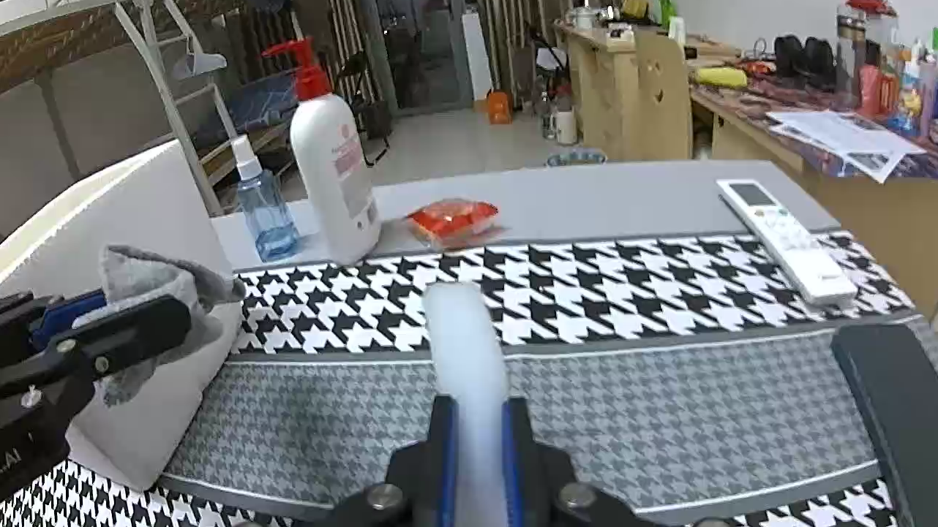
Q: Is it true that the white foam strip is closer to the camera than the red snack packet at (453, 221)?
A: yes
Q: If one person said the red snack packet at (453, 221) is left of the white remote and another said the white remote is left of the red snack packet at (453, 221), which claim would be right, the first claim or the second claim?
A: the first claim
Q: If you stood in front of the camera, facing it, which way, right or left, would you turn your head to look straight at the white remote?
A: left
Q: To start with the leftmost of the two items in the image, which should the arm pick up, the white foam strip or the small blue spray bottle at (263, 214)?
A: the small blue spray bottle
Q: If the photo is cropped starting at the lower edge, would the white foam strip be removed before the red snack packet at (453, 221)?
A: yes
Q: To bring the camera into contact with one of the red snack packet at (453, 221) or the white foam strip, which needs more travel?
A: the red snack packet
